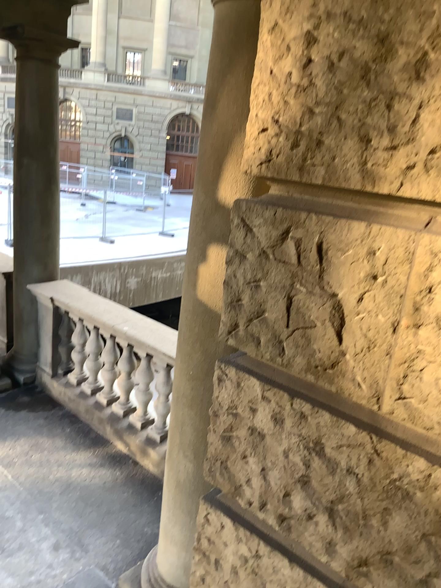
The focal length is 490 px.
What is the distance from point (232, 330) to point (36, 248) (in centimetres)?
359

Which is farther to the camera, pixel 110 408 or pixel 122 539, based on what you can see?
pixel 110 408

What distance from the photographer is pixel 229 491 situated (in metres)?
1.60

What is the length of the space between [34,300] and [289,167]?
3926 millimetres

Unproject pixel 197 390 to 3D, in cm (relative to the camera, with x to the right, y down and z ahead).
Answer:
(-10, 46, 218)

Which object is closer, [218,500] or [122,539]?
[218,500]

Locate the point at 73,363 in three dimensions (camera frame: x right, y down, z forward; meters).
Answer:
(-1.30, 0.67, 4.34)

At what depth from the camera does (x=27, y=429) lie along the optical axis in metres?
3.98

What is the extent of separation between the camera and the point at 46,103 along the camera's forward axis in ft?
13.9

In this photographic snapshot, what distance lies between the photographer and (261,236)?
4.44 ft

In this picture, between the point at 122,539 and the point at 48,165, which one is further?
the point at 48,165

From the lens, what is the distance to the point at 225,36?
1.80 m

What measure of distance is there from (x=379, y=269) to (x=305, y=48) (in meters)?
0.57

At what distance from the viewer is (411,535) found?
1.18 metres

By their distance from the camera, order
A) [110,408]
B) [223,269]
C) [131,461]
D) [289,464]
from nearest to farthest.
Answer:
[289,464] → [223,269] → [131,461] → [110,408]

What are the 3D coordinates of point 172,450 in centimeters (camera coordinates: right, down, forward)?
(-23, 78, 234)

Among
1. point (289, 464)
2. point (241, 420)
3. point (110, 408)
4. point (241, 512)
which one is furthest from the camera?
point (110, 408)

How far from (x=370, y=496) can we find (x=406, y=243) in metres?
0.65

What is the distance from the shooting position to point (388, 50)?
1071 millimetres

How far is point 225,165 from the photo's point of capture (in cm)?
190

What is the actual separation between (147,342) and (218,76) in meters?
2.13

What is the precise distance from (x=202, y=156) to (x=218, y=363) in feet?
2.85

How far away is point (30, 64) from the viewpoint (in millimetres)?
4125
